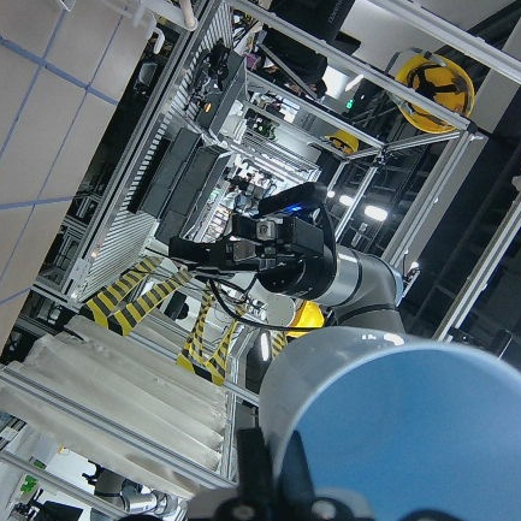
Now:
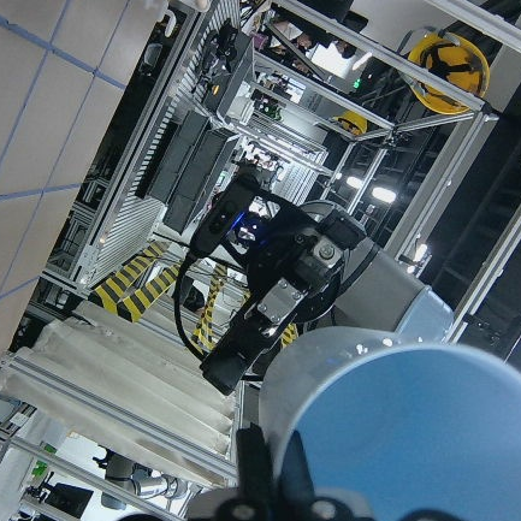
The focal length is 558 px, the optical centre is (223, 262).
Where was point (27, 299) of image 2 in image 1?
[17, 310]
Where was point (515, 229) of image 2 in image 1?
[498, 244]
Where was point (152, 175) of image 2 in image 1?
[144, 190]
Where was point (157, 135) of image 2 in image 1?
[149, 151]
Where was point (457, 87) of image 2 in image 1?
[443, 106]
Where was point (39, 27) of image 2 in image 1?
[32, 43]
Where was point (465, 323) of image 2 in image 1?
[450, 336]
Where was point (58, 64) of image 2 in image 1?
[51, 79]
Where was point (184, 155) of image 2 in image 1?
[176, 171]
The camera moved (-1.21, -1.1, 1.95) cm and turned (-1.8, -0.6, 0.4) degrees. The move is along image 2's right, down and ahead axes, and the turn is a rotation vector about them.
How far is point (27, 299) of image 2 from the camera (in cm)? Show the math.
Match in image 1: (17, 310)
Lens distortion: small
Without the rotation = (17, 310) rotated by (1.8, 0.6, -0.4) degrees = (24, 294)
Parallax in y = 294 - 299 = -5 px, too small to triangulate
Depth by eye ≈ 132.4 cm
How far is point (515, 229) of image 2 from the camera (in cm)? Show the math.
Match in image 1: (498, 244)
Lens distortion: small
Without the rotation = (498, 244) rotated by (1.8, 0.6, -0.4) degrees = (506, 224)
Parallax in x = 506 - 515 = -9 px, too small to triangulate
Depth by eye ≈ 125.6 cm
